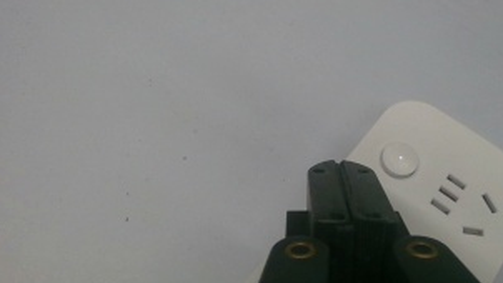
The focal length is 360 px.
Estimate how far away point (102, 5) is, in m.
0.202
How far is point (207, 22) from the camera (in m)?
0.200
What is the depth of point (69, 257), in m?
0.149
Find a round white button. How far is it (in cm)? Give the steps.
Location: (400, 160)
Edges: (382, 159), (418, 159)
Apparent size = 418 − 382 = 36 px
Real size ≈ 1.4 cm
Depth = focal length × real size ÷ apparent size = 360 × 1.4 ÷ 36 = 14.0 cm
